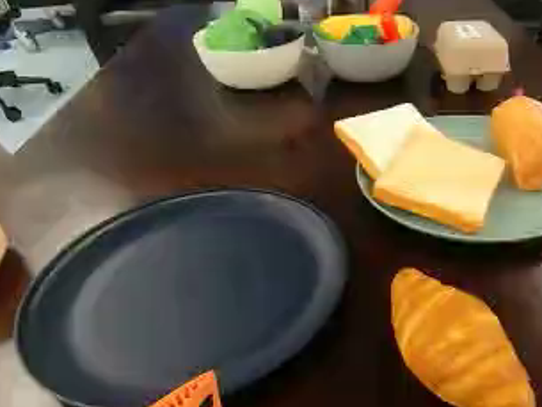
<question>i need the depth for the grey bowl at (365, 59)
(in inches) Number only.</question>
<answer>26</answer>
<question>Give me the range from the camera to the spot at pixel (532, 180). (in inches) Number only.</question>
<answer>16</answer>
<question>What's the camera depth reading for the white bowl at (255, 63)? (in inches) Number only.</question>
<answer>25</answer>
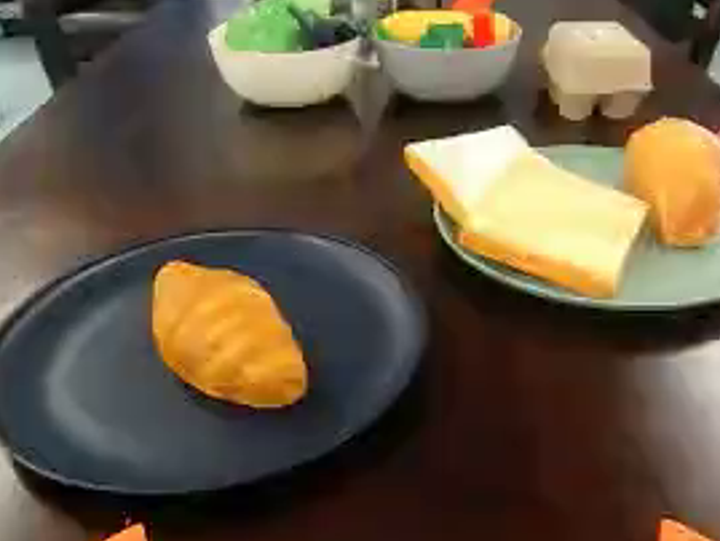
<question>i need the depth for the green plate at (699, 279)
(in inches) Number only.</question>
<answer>17</answer>
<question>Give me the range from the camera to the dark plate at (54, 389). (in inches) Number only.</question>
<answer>14</answer>
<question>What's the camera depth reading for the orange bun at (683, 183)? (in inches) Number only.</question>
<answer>18</answer>
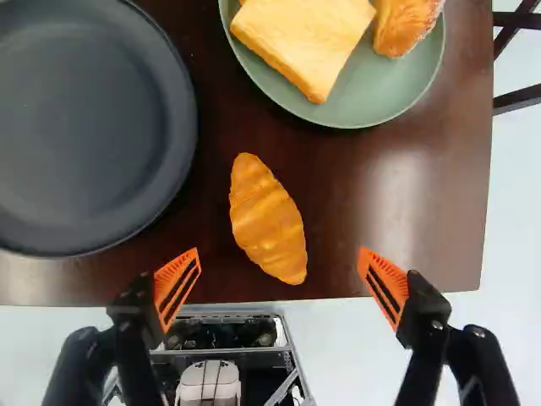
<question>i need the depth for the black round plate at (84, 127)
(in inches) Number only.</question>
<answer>7</answer>
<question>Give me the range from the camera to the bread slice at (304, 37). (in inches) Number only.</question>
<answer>8</answer>
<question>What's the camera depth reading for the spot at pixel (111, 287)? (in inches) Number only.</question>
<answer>8</answer>
